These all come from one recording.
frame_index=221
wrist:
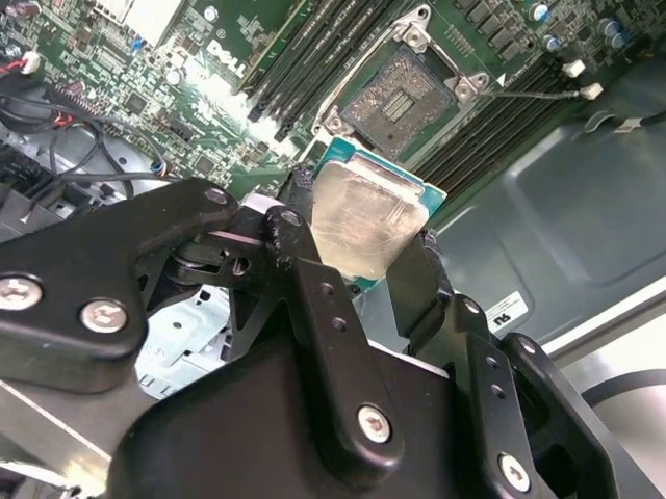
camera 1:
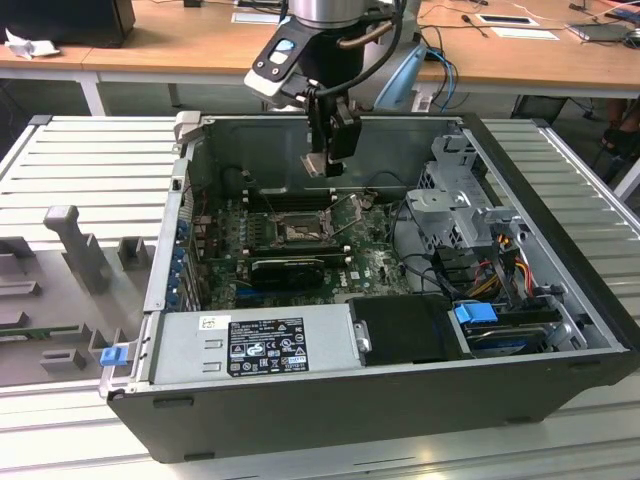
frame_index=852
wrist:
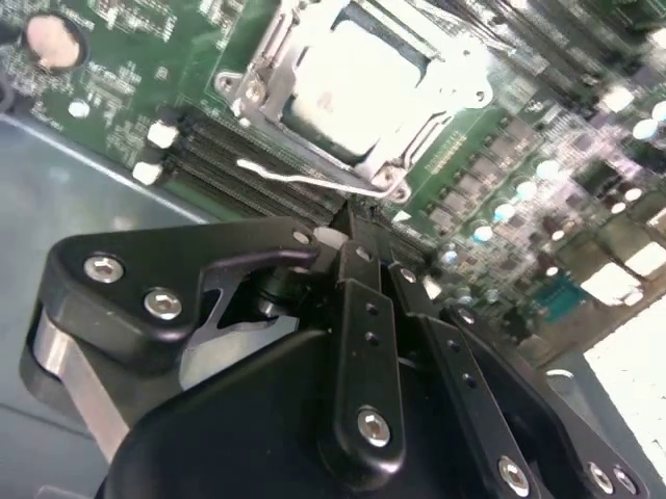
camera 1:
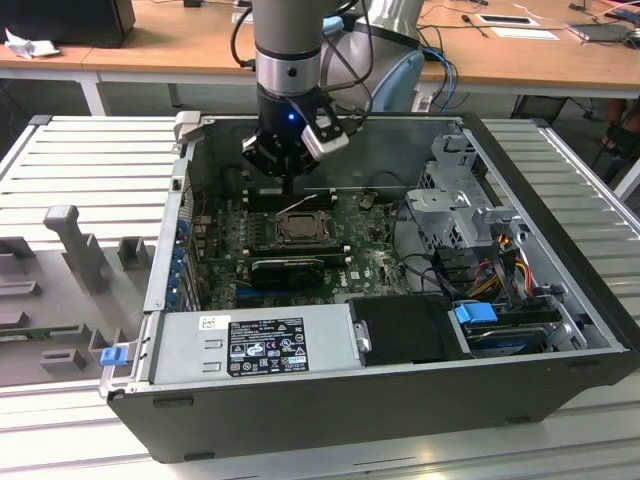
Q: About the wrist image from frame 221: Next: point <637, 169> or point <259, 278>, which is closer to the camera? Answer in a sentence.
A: The nearer to the camera, of point <637, 169> and point <259, 278>, is point <259, 278>.
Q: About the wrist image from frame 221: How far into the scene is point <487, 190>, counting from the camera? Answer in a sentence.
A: From where the picture was taken, point <487, 190> is about 30.0 cm away.
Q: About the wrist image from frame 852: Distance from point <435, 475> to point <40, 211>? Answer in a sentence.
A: As the crow flies, point <40, 211> to point <435, 475> is 22.1 cm.
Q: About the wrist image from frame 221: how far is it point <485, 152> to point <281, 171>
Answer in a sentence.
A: Point <281, 171> lies at a distance from point <485, 152> of about 14.4 cm.
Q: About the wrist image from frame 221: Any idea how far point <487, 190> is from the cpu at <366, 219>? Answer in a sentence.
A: The distance separating point <487, 190> and the cpu at <366, 219> is roughly 18.7 cm.
